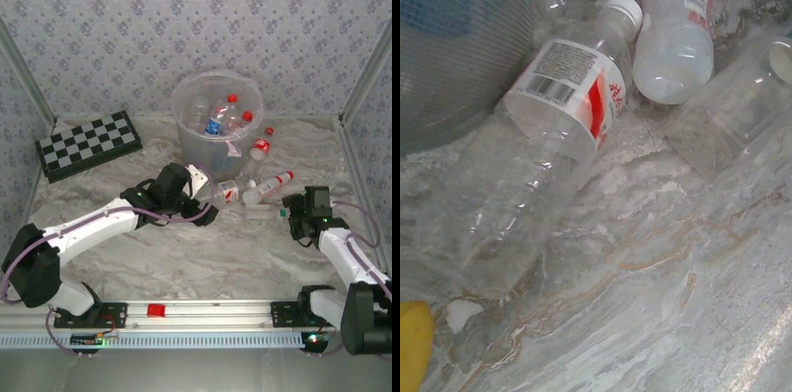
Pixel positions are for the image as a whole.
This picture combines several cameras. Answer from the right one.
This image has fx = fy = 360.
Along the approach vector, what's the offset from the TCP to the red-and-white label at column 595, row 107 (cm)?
15.0 centimeters in the pointing direction.

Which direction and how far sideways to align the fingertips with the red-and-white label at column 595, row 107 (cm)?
Roughly 1.0 centimeters to the left for the red-and-white label at column 595, row 107.

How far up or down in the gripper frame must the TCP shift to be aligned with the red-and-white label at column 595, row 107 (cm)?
Target offset 1.8 centimeters up.

